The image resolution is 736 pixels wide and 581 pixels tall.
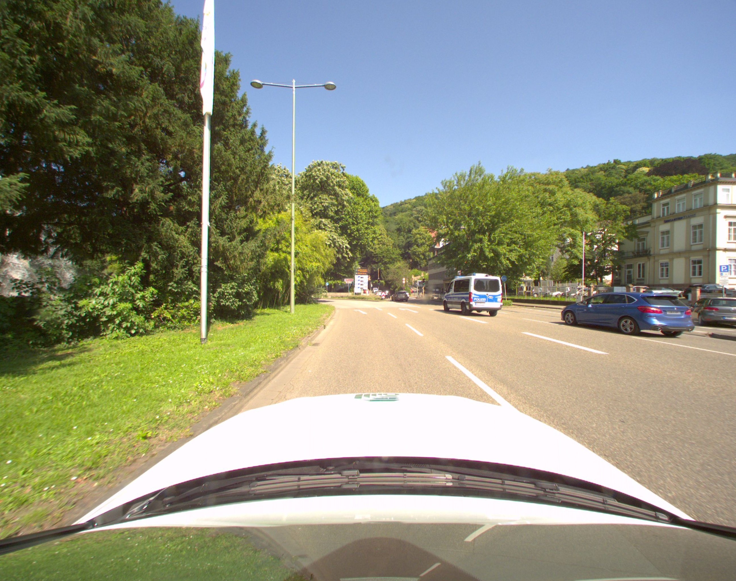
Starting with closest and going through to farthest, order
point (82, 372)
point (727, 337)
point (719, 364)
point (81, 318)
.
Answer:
point (82, 372), point (719, 364), point (81, 318), point (727, 337)

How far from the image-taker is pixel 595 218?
4019cm

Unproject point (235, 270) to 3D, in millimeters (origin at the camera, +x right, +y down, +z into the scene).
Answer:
(-5874, -783, 11721)

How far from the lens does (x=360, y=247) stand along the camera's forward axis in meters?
60.9

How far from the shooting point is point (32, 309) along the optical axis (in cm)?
678

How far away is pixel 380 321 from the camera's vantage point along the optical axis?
521 inches

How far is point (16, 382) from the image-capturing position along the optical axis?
3946mm

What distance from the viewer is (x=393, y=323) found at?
12349 millimetres

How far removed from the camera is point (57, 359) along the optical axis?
214 inches

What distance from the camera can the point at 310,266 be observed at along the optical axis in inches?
867

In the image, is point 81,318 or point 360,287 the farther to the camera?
point 360,287

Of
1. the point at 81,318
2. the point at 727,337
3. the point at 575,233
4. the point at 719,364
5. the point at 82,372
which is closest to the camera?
the point at 82,372

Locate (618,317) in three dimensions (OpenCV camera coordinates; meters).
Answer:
(9.14, 1.04, 10.25)

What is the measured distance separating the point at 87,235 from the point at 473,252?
26294 millimetres

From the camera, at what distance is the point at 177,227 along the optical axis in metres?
8.42

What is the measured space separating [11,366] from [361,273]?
41806 millimetres

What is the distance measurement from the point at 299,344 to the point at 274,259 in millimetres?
10901

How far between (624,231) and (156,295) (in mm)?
55981

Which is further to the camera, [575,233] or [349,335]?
[575,233]

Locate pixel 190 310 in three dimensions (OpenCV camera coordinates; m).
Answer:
(-6.01, 0.71, 9.06)

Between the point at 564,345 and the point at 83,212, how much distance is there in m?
15.4

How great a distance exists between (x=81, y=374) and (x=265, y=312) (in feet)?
36.8

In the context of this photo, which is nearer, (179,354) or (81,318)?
(179,354)
